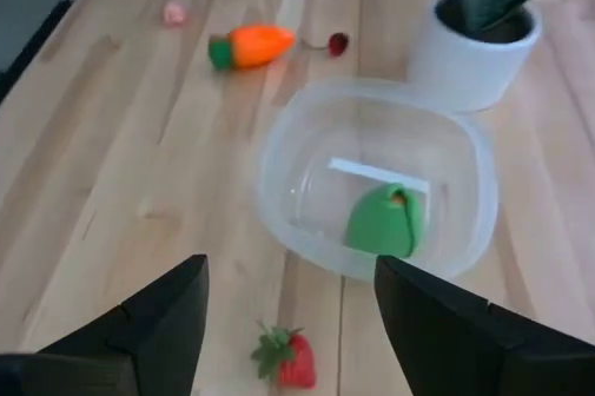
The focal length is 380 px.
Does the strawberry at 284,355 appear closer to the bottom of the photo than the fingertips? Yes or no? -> Yes
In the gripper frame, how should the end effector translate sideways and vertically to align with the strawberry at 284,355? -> Right by 1 millimetre / down by 108 millimetres
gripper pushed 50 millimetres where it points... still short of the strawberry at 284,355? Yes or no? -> Yes
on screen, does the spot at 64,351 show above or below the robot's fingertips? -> Below
